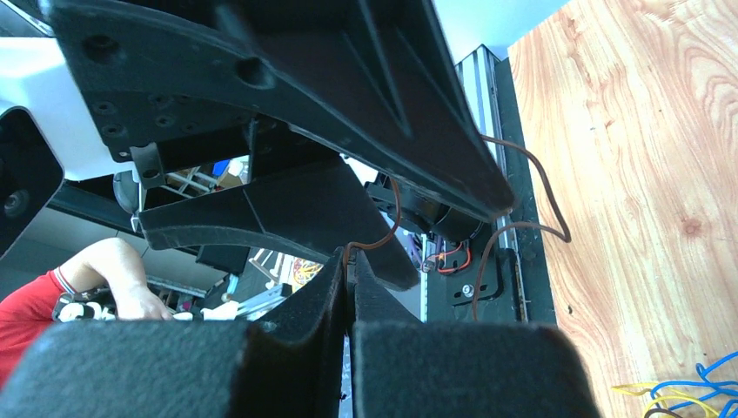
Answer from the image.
closer to viewer the spot at <682, 362> vs the spot at <717, 124>:
The spot at <682, 362>
farther target (the spot at <661, 91>, the spot at <466, 167>):
The spot at <661, 91>
the spot at <645, 112> vs the spot at <77, 387> nearer:
The spot at <77, 387>
measured depth of the spot at <486, 75>:
56.4 cm
est. distance the spot at <645, 112> to the spot at <661, 91>:
2.3 cm
